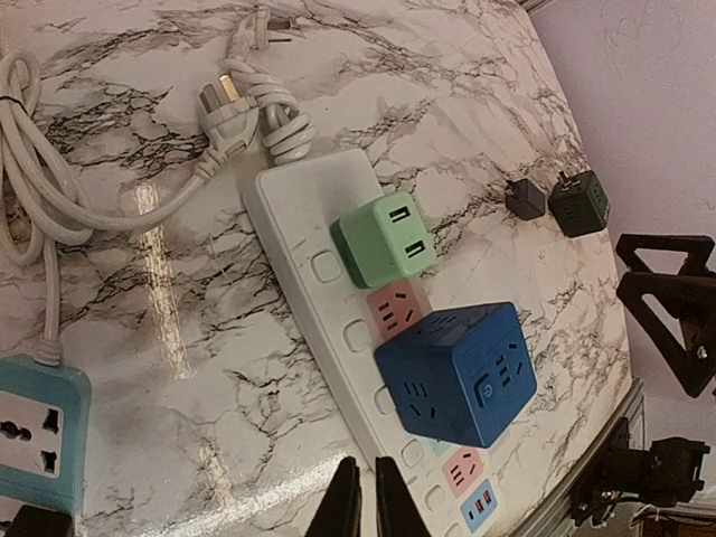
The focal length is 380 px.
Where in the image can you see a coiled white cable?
[67,190]

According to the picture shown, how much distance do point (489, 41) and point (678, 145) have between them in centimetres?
34.0

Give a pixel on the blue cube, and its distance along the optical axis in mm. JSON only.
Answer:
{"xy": [459, 375], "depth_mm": 162}

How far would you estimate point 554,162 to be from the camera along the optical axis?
44.3 centimetres

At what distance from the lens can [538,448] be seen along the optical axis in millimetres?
336

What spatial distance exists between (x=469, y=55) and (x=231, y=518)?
48.6 centimetres

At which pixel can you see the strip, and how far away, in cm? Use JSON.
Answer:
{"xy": [297, 257], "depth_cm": 19.3}

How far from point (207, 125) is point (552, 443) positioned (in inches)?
16.87

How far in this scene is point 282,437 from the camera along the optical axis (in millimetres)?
203

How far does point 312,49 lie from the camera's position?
0.257 metres

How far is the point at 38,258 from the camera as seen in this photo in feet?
0.471

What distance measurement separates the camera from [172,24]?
0.646 feet

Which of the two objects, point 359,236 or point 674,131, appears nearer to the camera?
point 359,236

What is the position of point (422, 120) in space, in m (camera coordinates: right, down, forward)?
(0.050, -0.136, 0.310)

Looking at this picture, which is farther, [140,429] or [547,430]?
[547,430]

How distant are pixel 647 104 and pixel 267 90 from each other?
23.15 inches

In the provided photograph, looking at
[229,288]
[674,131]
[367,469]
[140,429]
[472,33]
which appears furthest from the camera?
[674,131]

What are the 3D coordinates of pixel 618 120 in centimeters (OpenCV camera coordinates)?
(41.8, -25.7, 49.2)

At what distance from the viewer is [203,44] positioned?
20.8 cm

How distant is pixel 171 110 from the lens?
0.193 m
